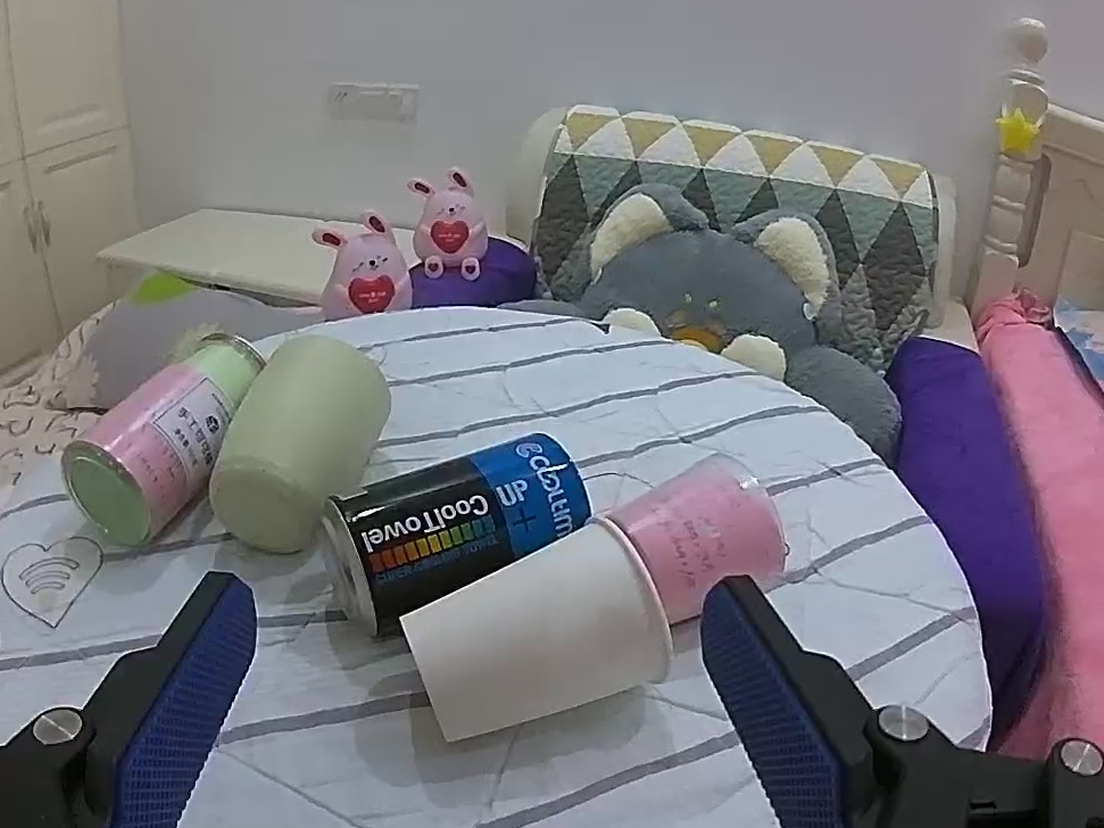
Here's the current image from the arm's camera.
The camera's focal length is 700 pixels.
[request] What is the distance between the camera and the patterned pillow seen at (876, 206), in cm? Just the number.
[reply] 93.2
[request] Sanity check: how long is the white paper cup seen at (566, 627) really, in cm? Just the number.
[reply] 8.7
[request] Which would the camera see as farther away: the pink cup seen at (699, 529) or the white paper cup seen at (566, 627)?
[reply] pink cup
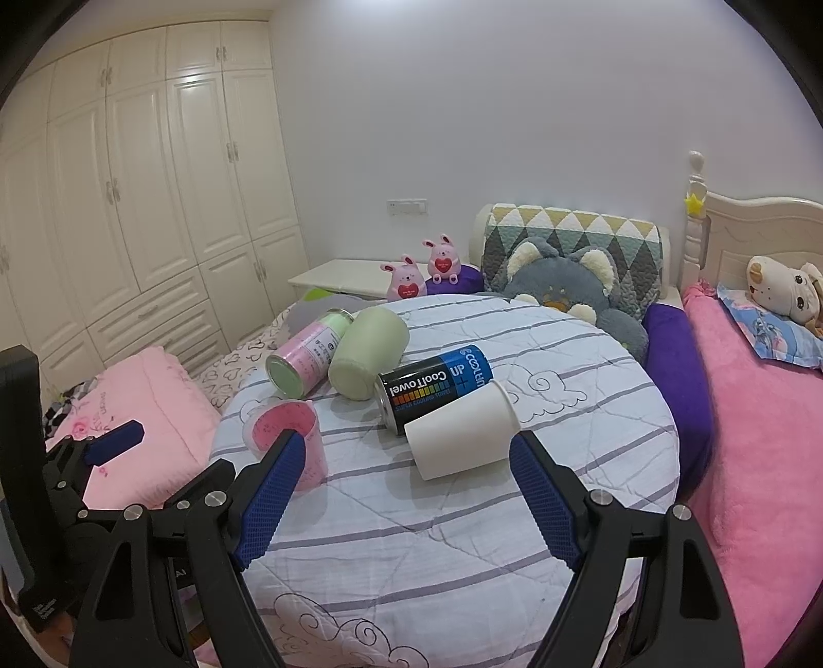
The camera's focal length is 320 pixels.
[request] What is the distance between the camera and the white paper cup, in cm? Just the number.
[reply] 23.8
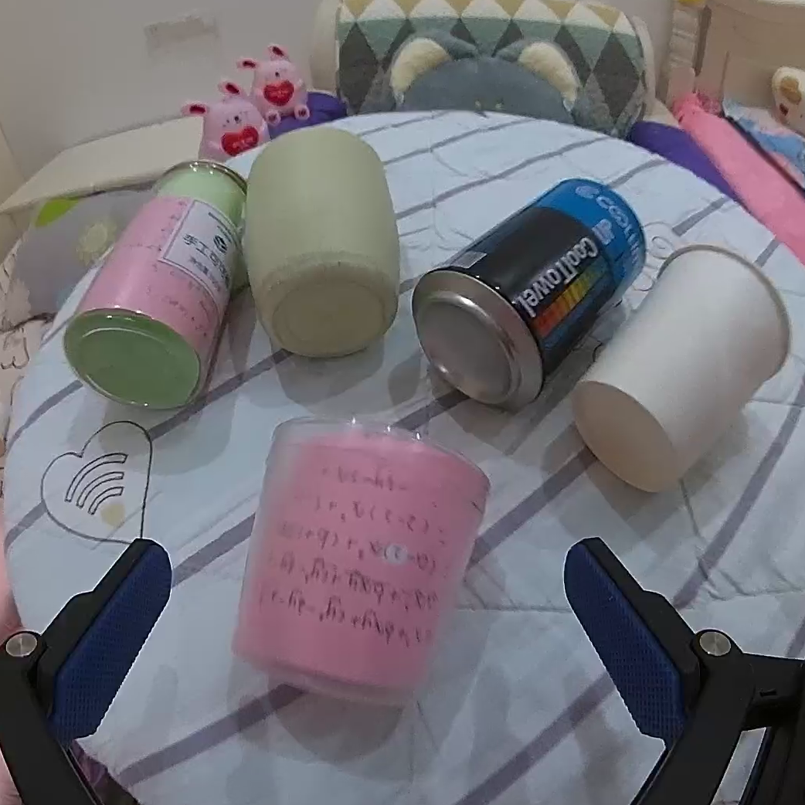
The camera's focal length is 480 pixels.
[request] What is the distance between the camera and the pink cup seen at (368, 519), in cm? Just the number.
[reply] 11.1
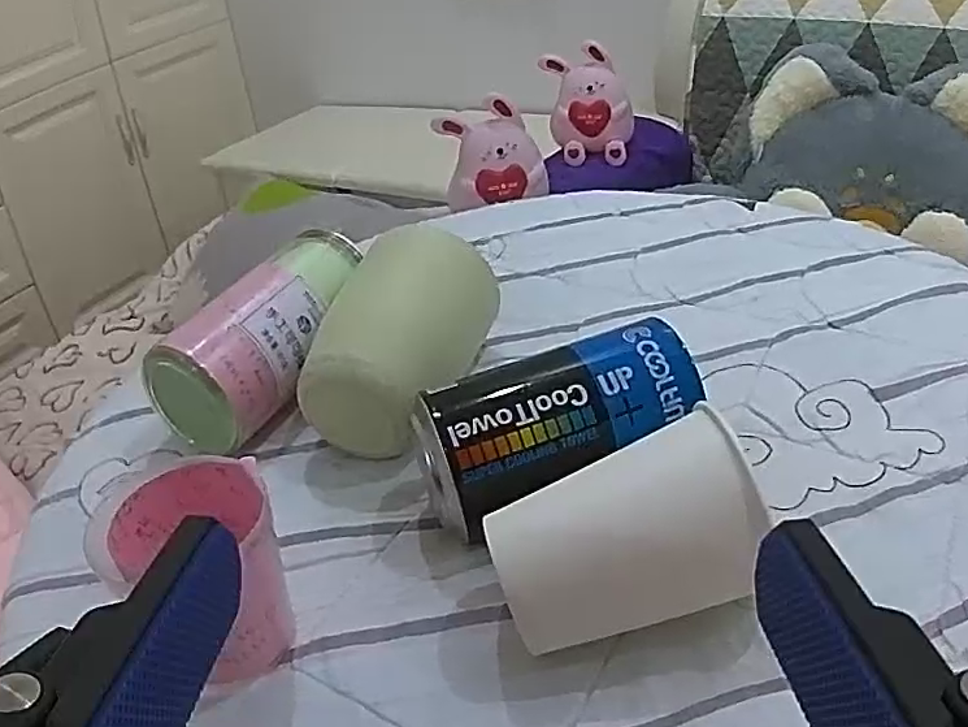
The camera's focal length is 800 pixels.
[request] What is the distance between the camera and the white paper cup, in cm? Just the number.
[reply] 24.1
